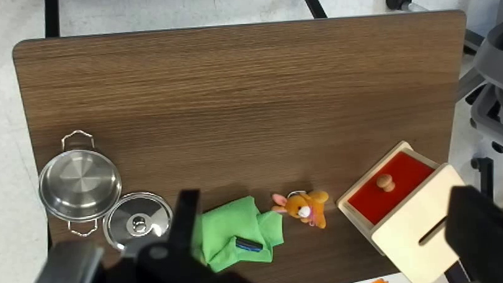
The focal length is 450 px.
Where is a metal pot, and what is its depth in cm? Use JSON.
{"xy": [80, 185], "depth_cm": 60.8}
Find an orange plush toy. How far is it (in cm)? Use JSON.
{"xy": [304, 206], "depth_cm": 67.7}
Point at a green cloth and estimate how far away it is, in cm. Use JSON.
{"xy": [237, 231], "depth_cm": 66.1}
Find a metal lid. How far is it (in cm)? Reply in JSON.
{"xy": [138, 220], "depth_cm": 64.5}
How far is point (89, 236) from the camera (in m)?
0.638
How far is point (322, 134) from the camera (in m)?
0.681
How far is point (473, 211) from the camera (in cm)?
14.0
